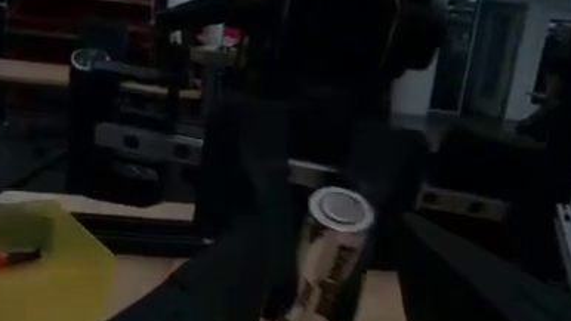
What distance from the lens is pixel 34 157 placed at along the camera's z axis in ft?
11.554

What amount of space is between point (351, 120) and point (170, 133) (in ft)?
0.238

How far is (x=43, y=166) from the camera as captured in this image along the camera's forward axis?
131.93 inches

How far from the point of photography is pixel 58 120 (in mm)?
4153

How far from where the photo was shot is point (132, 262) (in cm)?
56.9

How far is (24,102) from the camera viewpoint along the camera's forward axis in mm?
4165

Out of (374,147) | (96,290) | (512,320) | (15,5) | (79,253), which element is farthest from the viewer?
(15,5)

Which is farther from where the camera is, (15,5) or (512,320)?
(15,5)

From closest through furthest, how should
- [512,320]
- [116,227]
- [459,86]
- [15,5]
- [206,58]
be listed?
[512,320]
[116,227]
[206,58]
[15,5]
[459,86]

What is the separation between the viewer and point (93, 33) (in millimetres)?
3396

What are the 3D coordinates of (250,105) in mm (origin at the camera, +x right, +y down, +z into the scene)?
(-13, -20, 178)

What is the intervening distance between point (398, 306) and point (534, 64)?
5276mm

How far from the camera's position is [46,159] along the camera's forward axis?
3.496 meters

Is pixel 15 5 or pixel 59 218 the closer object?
pixel 59 218

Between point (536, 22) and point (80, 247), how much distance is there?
5545mm

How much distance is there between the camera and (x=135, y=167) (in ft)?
0.674

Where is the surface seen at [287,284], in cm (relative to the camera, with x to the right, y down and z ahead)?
(0.1, 3.2, 12.3)

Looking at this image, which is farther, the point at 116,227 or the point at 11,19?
the point at 11,19

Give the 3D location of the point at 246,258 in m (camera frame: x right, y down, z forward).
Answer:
(-0.007, 0.017, 0.084)

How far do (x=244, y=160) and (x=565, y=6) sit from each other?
19.241 ft

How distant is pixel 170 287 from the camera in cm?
7.0

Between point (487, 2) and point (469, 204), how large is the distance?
544.3 cm

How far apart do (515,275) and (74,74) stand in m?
1.657
